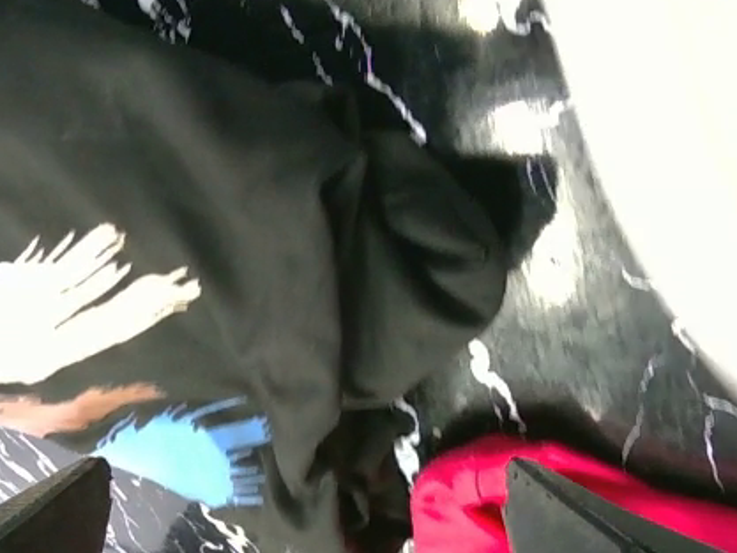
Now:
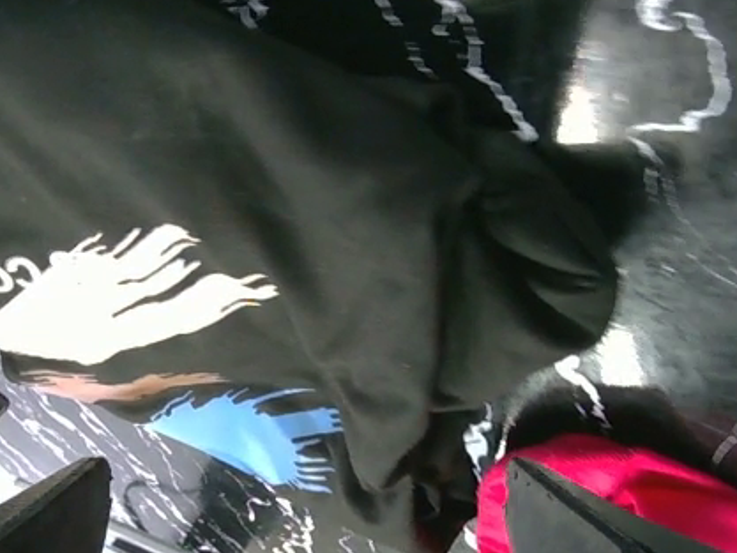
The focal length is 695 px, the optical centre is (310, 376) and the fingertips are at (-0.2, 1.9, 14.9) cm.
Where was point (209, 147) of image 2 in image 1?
[132, 145]
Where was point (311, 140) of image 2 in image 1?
[217, 128]
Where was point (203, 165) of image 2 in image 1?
[128, 163]
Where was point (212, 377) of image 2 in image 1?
[150, 389]
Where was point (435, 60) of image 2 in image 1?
[333, 68]
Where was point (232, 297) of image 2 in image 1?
[162, 301]
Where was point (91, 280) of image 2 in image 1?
[32, 289]
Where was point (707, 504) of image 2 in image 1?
[624, 499]
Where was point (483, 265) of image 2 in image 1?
[383, 253]
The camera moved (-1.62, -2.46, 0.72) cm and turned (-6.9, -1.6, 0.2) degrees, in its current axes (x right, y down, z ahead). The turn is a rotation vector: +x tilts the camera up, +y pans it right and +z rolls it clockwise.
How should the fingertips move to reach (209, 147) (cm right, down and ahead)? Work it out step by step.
Same point in image 1: (132, 145)
Lens distortion: small
Corrected for the turn = (132, 145) rotated by (6.9, 1.6, -0.2) degrees = (143, 50)
Shift in y = 50 - 147 = -97 px
Pixels from centre = 50 - 376 = -326 px
Depth = (focal length · move down - pixels from centre · move ahead) / shift = (695 · (-2.46) - (-326) · 0.72) / (-97) = (-1709.7 - (-234.72)) / (-97) = -1474.98 / (-97) = 15.2 cm
Right of the camera = (x - centre x) · depth / focal length = (209 - 310) · 15.2 / 695 = -2.2 cm
Down from the camera = (y - centre y) · depth / focal length = (147 - 376) · 15.2 / 695 = -5.0 cm
From the fingertips = (right, down, depth) - fingertips = (-2.2, -5.0, 15.2) - (-0.2, 1.9, 14.9) = (-2.0, -6.9, 0.3) cm
Between the fingers? no
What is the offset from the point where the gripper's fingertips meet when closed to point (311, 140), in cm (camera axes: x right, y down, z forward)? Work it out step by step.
Same point in image 1: (217, 128)
Lens distortion: small
Corrected for the turn = (217, 128) rotated by (6.9, 1.6, -0.2) degrees = (231, 30)
Shift in y = 30 - 140 = -110 px
Pixels from centre = 30 - 376 = -346 px
Depth = (focal length · move down - pixels from centre · move ahead) / shift = (695 · (-2.46) - (-346) · 0.72) / (-110) = (-1709.7 - (-249.12)) / (-110) = -1460.58 / (-110) = 13.3 cm
Right of the camera = (x - centre x) · depth / focal length = (311 - 310) · 13.3 / 695 = 0.0 cm
Down from the camera = (y - centre y) · depth / focal length = (140 - 376) · 13.3 / 695 = -4.5 cm
From the fingertips = (right, down, depth) - fingertips = (0.0, -4.5, 13.3) - (-0.2, 1.9, 14.9) = (0.2, -6.4, -1.6) cm
Between the fingers? no
